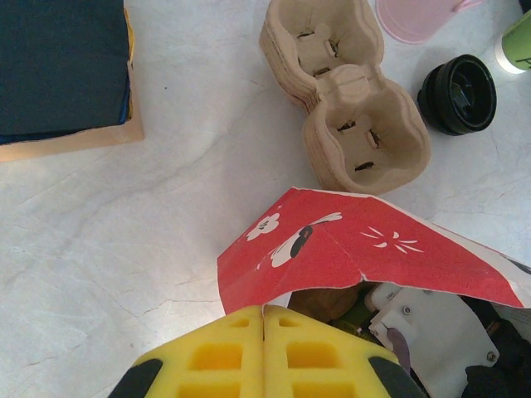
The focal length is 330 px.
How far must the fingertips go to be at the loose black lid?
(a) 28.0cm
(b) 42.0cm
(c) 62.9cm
(b) 42.0cm
